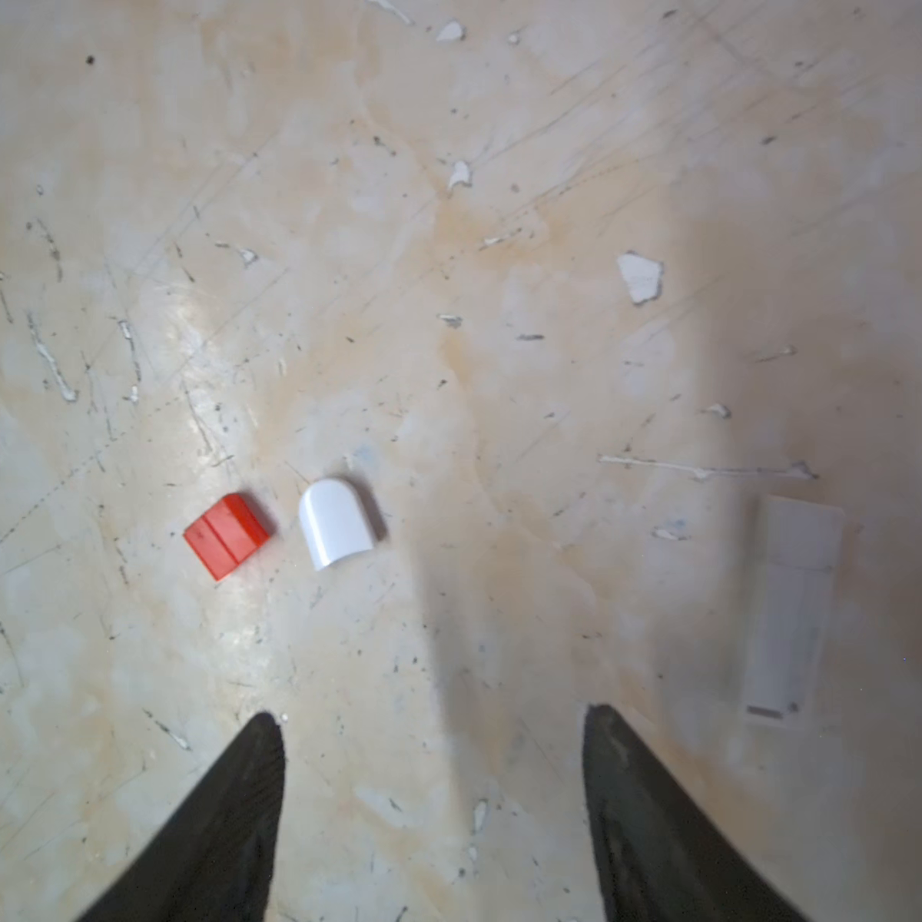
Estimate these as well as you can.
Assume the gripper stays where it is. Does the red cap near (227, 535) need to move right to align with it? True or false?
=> True
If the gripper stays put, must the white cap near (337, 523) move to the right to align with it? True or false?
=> True
